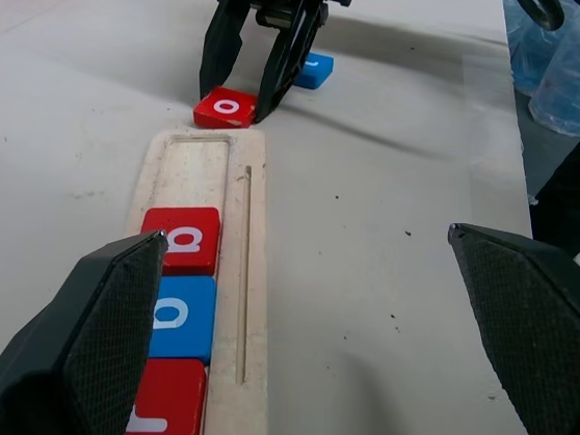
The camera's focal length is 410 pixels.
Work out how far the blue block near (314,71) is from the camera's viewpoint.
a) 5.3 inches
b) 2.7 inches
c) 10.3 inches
c) 10.3 inches
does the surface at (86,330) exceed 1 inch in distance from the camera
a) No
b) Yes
b) Yes
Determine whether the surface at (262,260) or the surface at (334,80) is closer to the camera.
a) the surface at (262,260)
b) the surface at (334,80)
a) the surface at (262,260)
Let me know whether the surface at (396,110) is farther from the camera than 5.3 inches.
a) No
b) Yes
b) Yes
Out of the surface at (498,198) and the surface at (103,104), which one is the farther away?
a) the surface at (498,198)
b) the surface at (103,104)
b) the surface at (103,104)
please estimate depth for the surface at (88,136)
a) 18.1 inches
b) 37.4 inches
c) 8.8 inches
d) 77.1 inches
c) 8.8 inches
